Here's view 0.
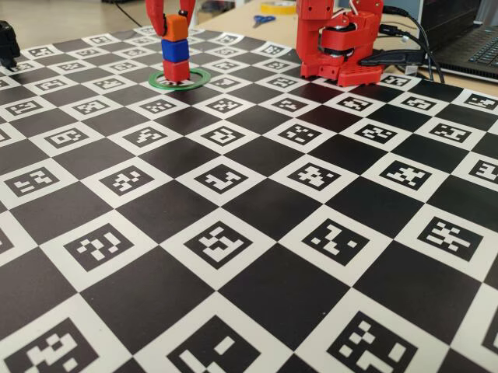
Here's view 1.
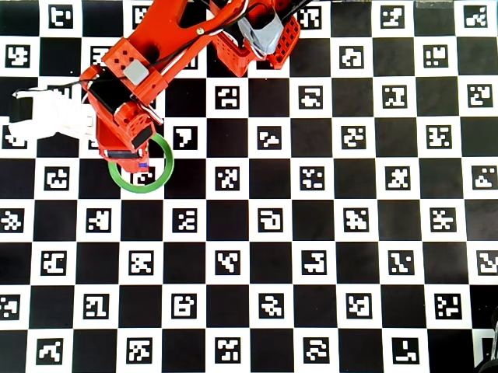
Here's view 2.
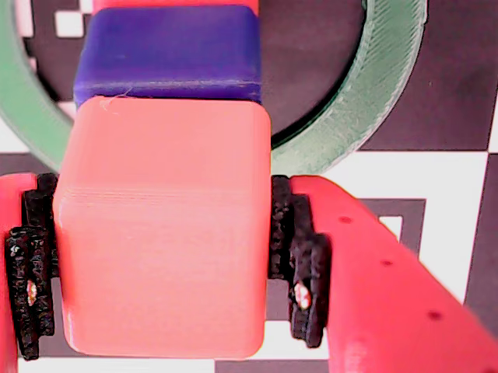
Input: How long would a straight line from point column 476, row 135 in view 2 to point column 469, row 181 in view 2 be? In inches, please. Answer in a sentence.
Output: The distance of point column 476, row 135 in view 2 from point column 469, row 181 in view 2 is about 0.5 inches.
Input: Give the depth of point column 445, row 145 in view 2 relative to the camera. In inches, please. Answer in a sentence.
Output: Point column 445, row 145 in view 2 has a depth from the camera of 5.1 inches.
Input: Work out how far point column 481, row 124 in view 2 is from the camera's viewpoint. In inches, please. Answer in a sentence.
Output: Point column 481, row 124 in view 2 sits 5.0 inches from the camera.
